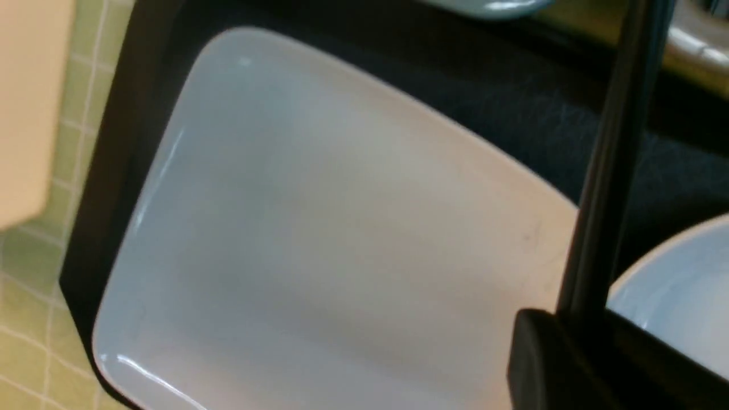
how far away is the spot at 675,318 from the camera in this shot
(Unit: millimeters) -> 251 millimeters.
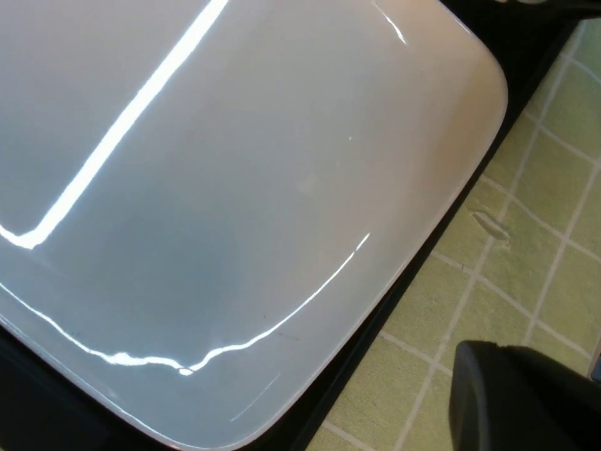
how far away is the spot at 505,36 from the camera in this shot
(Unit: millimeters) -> 303 millimeters.
